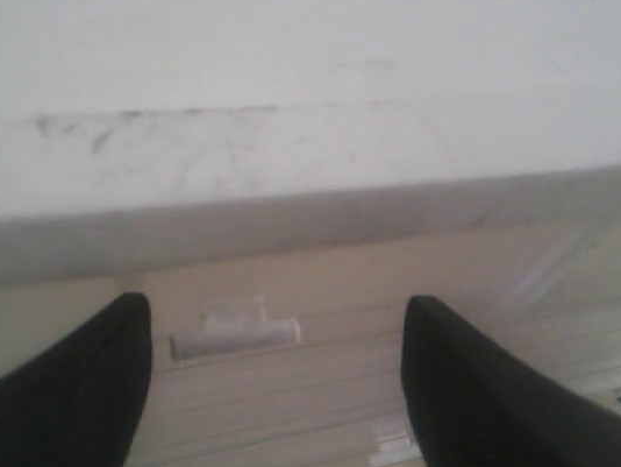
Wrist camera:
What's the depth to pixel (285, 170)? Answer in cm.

Approximately 8.4cm

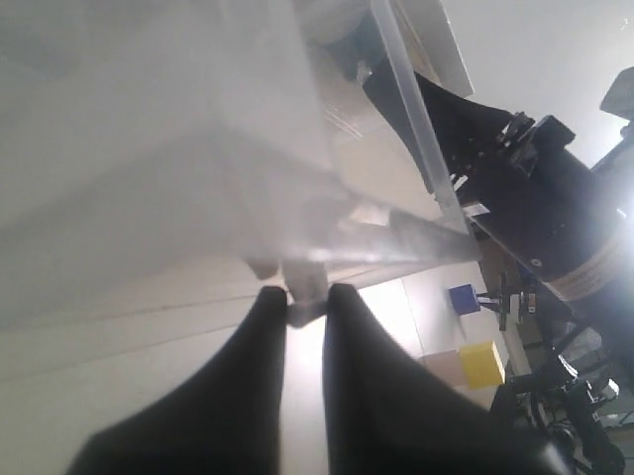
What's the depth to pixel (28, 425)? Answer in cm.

Approximately 23.4cm

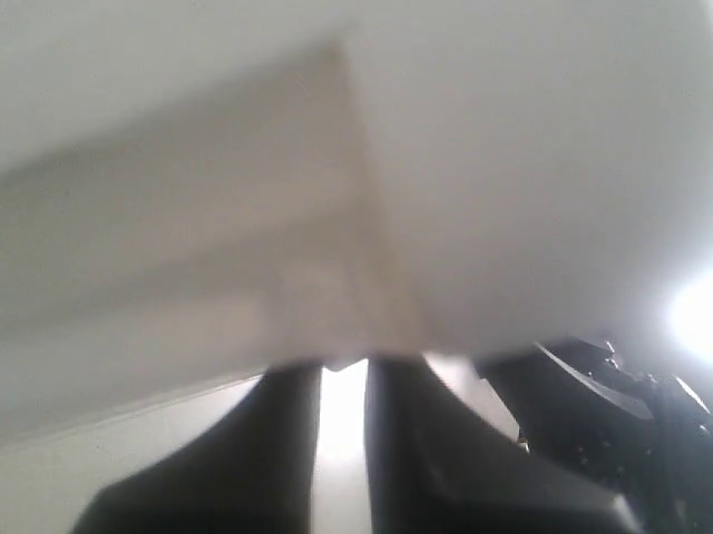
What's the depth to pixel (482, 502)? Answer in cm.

Approximately 5.5cm

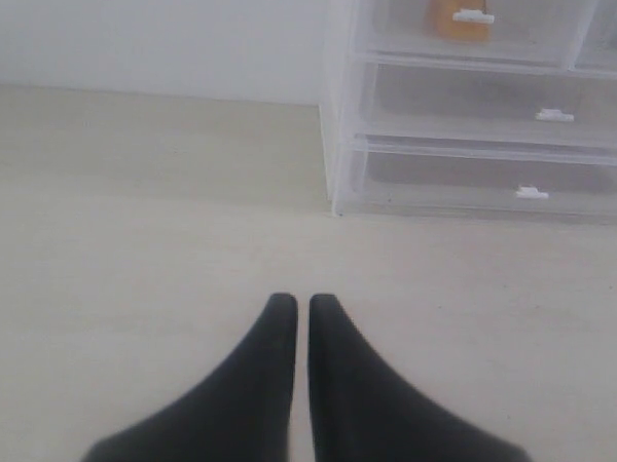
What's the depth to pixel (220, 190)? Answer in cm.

Approximately 45.9cm

